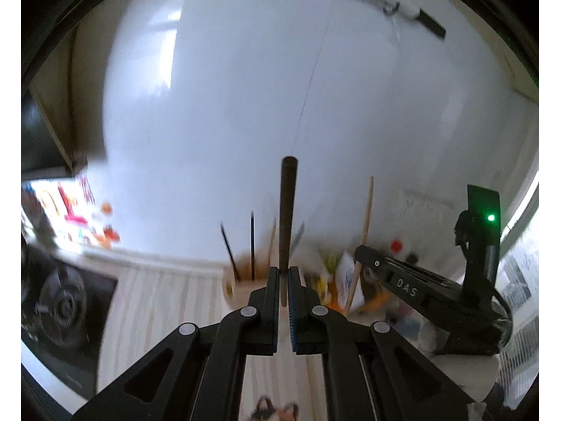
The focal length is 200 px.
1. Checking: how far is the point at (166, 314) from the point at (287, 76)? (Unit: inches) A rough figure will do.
approx 22in
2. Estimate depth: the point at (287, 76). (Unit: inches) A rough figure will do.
Somewhere near 9in.
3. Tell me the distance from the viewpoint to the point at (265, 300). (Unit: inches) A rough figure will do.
It's 4in away.
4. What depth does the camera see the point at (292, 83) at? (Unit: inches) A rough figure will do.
9in from the camera.
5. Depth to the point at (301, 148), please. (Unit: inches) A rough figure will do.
Around 12in.
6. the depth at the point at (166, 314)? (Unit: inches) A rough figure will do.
Roughly 15in.
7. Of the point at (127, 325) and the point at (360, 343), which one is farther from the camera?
I think the point at (127, 325).
